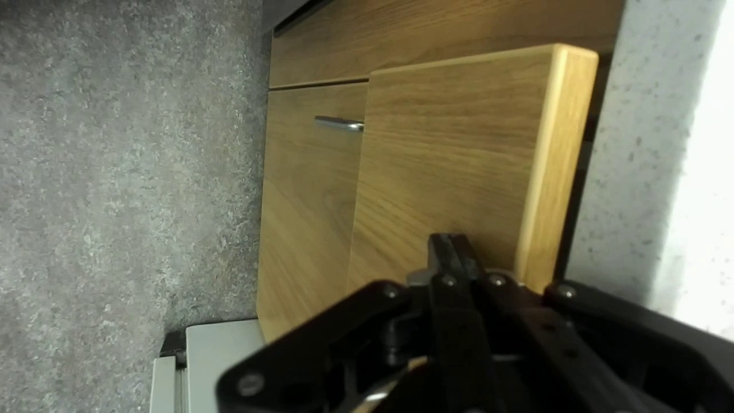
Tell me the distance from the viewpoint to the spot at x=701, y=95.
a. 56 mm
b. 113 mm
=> b. 113 mm
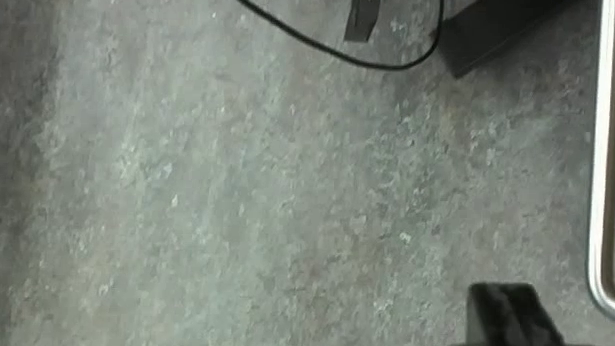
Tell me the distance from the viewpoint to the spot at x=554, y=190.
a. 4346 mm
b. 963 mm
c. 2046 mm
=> b. 963 mm
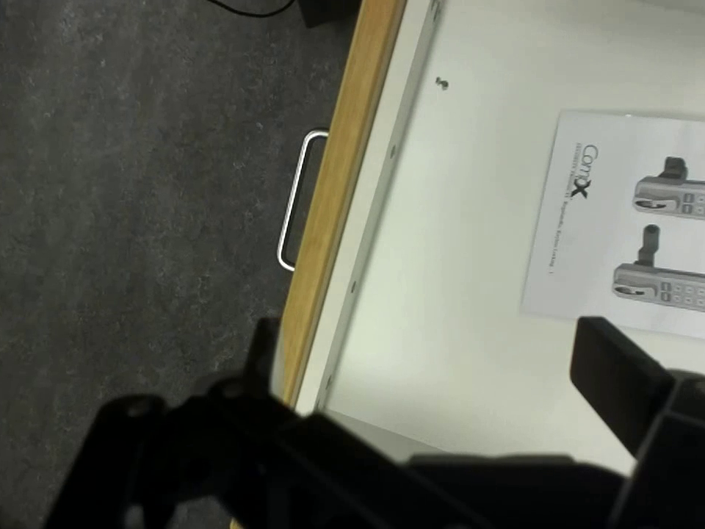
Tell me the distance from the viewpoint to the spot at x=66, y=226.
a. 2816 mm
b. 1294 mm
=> b. 1294 mm
